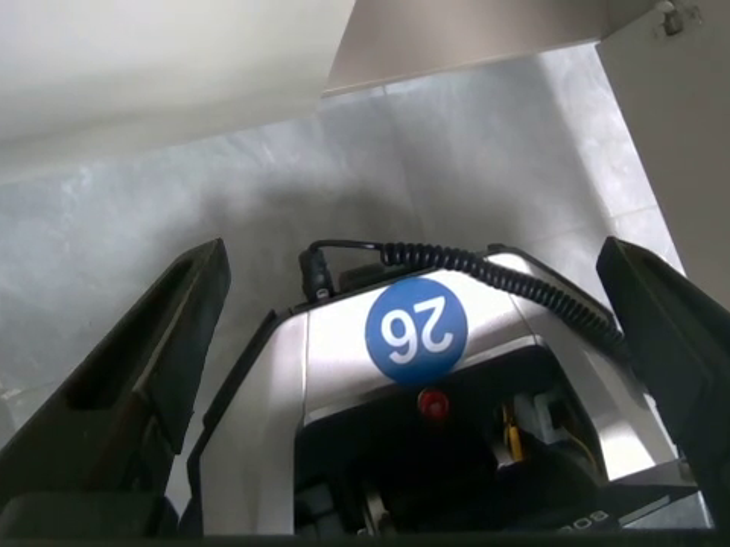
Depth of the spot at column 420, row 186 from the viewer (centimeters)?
68.8 centimeters.

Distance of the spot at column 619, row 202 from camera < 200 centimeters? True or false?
True.

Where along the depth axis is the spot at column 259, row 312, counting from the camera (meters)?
0.653 meters.

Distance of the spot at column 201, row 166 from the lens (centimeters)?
62.2 centimeters.

